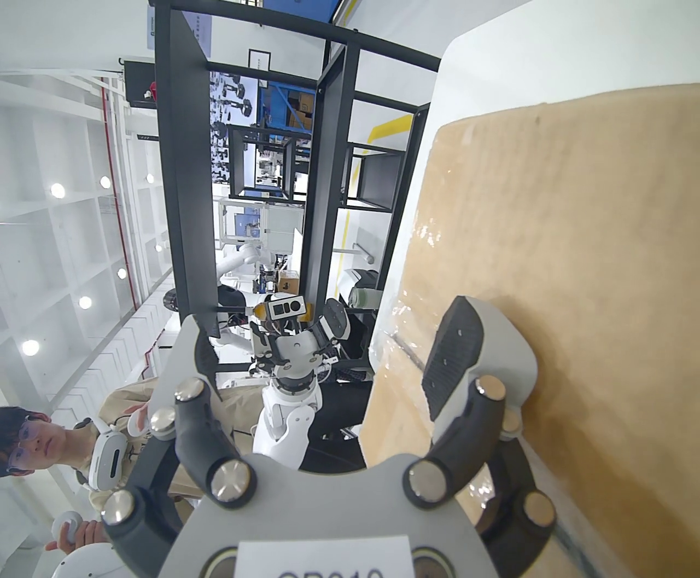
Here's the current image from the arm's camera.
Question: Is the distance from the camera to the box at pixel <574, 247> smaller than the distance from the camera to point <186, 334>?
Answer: yep

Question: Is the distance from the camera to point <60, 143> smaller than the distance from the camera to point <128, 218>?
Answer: yep

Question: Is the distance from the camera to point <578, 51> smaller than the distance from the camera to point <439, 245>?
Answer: nope

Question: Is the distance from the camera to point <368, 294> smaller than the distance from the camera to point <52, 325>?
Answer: yep

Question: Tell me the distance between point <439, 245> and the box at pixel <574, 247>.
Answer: 6 cm

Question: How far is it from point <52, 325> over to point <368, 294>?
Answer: 475 cm

